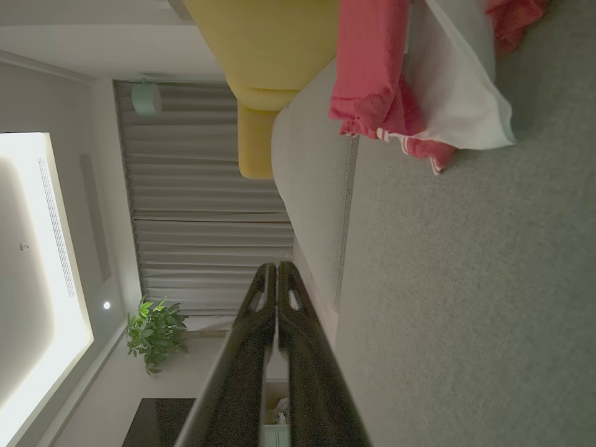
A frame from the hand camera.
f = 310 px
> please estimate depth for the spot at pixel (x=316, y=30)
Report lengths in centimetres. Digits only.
60.1
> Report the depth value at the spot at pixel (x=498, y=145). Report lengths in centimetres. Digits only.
14.5
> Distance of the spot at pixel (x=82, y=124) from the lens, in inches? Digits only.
121.4
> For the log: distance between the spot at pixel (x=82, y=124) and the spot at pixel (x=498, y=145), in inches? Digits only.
153.1
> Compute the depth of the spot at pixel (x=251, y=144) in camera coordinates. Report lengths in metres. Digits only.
2.761
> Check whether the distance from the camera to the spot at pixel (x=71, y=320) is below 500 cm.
Yes
